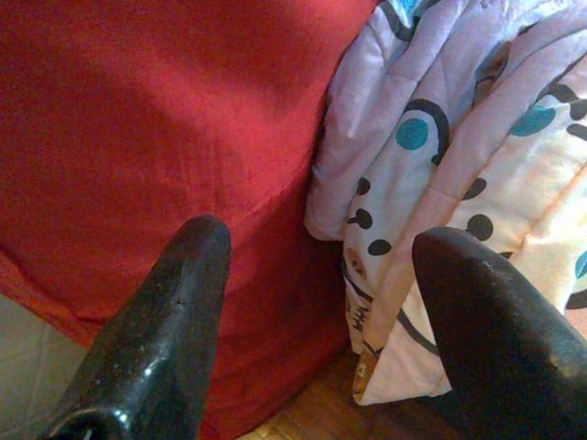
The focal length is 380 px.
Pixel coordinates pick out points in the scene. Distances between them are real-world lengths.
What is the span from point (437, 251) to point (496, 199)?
0.646 feet

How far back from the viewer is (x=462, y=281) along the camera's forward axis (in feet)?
0.26

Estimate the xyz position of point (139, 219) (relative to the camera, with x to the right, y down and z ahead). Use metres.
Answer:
(-0.081, 0.000, 0.194)

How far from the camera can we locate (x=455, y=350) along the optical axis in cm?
8.2

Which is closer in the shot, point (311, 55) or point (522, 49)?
point (311, 55)

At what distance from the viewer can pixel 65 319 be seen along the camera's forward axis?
23.7cm

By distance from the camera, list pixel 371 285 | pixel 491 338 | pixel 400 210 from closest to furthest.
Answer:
pixel 491 338 → pixel 400 210 → pixel 371 285

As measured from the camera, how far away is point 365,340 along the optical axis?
0.36 meters

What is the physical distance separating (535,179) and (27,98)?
0.904ft

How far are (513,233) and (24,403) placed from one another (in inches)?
20.62

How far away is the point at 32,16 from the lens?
0.339 ft

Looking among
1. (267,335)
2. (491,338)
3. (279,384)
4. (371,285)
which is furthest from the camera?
(279,384)

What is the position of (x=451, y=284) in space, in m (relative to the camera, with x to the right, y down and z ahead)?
(0.035, 0.014, 0.082)

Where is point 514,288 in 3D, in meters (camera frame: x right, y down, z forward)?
(0.040, 0.012, 0.067)

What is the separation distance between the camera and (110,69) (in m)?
0.13

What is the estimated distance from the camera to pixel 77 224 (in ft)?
0.58

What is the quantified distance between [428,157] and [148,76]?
0.749 ft

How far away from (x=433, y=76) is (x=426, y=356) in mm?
216

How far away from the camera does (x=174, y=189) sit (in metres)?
0.19

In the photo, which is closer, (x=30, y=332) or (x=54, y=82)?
(x=54, y=82)

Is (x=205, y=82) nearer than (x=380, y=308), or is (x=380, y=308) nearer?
(x=205, y=82)

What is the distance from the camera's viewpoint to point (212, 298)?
0.08 meters
